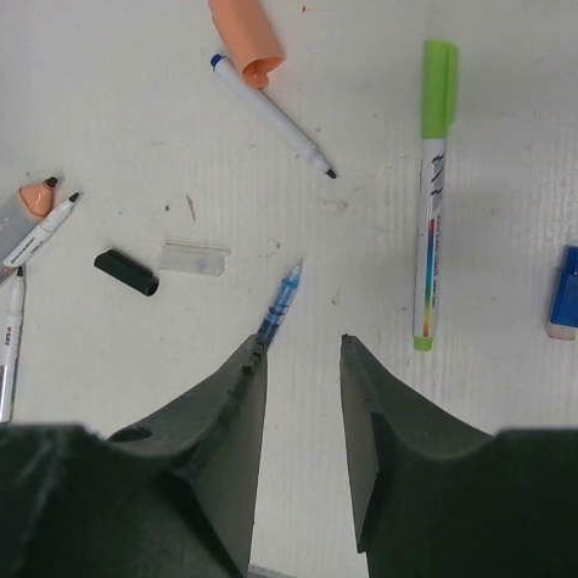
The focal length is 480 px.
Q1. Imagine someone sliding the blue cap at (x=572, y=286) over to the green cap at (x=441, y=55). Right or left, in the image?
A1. Left.

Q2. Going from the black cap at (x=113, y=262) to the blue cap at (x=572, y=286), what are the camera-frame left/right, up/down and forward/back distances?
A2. Right: 0.231 m / down: 0.015 m / back: 0.088 m.

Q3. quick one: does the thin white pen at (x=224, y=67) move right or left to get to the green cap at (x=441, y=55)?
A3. Right.

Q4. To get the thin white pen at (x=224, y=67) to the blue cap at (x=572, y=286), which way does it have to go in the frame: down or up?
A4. Down.

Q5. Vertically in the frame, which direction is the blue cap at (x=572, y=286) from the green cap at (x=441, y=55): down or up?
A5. Down.

